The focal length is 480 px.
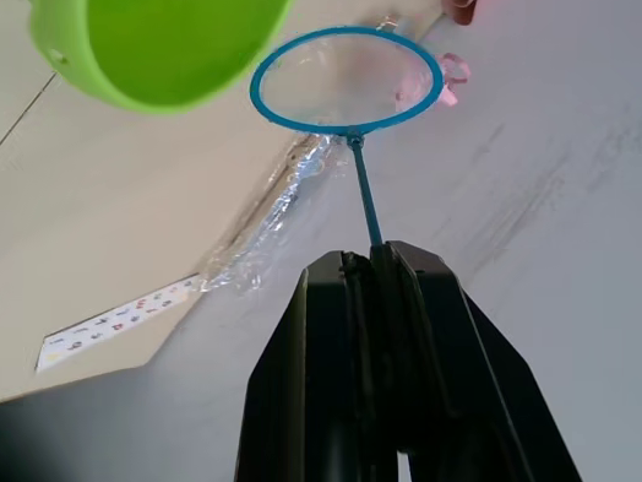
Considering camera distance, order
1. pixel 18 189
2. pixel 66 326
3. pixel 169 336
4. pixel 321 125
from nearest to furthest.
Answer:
pixel 321 125, pixel 18 189, pixel 66 326, pixel 169 336

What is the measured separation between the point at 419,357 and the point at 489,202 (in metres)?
0.595

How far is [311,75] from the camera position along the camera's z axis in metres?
0.204

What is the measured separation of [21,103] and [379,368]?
0.910ft

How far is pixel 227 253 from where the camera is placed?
611 mm

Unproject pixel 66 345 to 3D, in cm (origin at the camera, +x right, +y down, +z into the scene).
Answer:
(-26.2, 10.7, 50.4)

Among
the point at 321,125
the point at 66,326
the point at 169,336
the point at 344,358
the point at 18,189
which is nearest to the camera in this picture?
the point at 344,358

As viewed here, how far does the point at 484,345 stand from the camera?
65 millimetres

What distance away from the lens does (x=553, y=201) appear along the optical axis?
59.2cm

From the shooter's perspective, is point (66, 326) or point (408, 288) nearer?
point (408, 288)

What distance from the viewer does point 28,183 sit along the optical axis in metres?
0.309

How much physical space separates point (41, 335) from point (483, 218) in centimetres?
51.3

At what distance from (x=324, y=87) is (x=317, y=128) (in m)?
0.020

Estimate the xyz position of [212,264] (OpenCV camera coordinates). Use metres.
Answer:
(-0.137, 0.029, 0.613)

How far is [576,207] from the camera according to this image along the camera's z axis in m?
0.582

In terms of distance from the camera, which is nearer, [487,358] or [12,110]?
[487,358]

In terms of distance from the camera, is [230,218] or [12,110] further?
[230,218]

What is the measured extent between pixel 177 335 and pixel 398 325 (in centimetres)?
74.4

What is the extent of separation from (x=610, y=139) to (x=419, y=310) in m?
0.626

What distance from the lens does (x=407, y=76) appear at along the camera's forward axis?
0.649 ft

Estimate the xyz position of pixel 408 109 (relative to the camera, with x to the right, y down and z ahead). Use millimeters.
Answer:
(35, -53, 192)

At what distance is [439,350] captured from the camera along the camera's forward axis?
0.063 meters

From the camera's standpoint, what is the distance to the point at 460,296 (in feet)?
0.233
